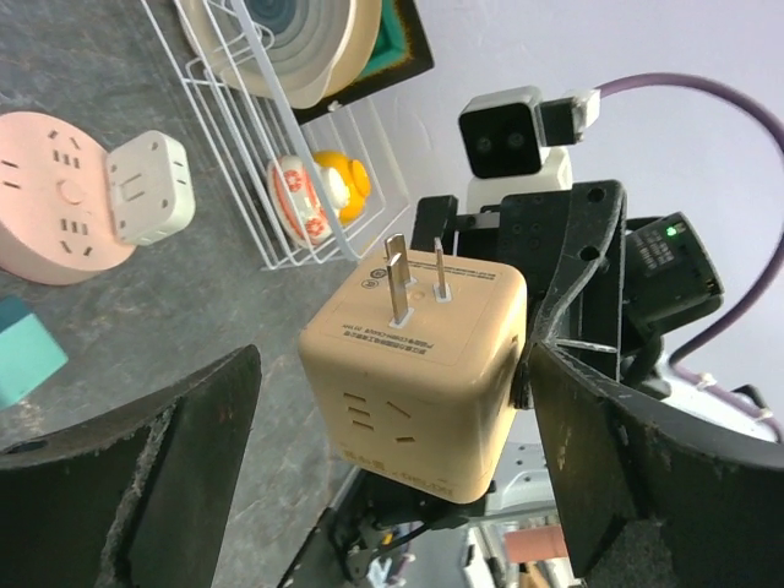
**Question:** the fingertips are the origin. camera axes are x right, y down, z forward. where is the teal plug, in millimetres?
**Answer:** (-187, 12, 94)

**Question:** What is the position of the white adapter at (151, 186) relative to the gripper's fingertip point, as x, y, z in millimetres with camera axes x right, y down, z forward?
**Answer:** (-153, -87, 148)

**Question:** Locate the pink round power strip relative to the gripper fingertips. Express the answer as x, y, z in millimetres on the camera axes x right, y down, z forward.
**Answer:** (-194, -49, 123)

